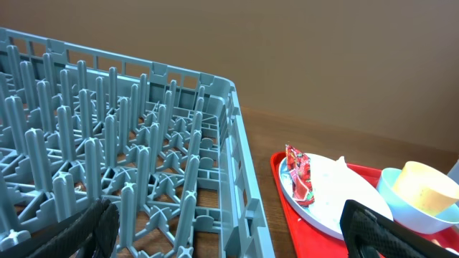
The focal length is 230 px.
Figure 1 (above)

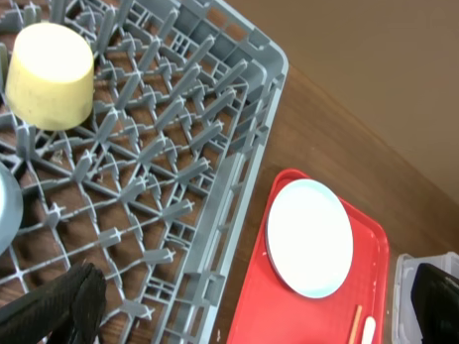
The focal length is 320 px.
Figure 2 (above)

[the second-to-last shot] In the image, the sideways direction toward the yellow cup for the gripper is right.
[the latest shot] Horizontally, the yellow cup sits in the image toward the left.
